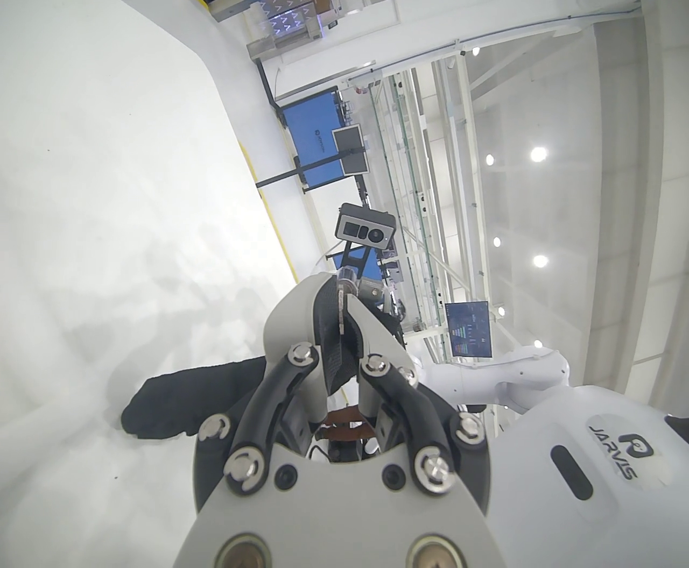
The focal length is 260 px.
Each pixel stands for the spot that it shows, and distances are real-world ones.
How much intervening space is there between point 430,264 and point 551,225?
2.196m

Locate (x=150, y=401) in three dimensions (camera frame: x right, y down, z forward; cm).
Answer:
(-13.5, 7.8, 17.8)

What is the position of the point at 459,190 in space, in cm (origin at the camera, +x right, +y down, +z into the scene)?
(212.3, -178.9, 440.9)

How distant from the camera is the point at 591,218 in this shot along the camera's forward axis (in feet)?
10.266

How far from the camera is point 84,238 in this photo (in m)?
0.202

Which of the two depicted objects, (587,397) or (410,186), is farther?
(410,186)

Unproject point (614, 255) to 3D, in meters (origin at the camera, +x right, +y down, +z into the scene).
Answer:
(3.547, -0.486, 3.050)

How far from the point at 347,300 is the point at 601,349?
521.6 centimetres

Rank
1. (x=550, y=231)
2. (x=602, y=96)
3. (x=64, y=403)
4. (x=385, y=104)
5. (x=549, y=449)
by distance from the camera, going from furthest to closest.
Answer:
(x=385, y=104), (x=550, y=231), (x=602, y=96), (x=549, y=449), (x=64, y=403)

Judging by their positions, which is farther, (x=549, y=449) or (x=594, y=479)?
(x=549, y=449)

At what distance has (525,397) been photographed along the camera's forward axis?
0.464m

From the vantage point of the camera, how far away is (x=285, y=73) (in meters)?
3.385

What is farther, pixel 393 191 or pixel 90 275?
pixel 393 191

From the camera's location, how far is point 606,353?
11.395ft

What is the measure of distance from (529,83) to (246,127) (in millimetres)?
3807

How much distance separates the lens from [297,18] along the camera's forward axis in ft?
9.541

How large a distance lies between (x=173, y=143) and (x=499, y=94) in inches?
200.43

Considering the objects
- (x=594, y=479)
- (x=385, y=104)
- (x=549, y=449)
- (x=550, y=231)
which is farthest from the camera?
(x=385, y=104)

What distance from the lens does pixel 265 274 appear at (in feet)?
1.738

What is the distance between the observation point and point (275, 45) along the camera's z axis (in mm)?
3090

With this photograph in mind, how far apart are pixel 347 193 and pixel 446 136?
80.44 inches

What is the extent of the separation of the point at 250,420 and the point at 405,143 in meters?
5.410

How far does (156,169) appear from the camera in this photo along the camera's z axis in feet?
1.005
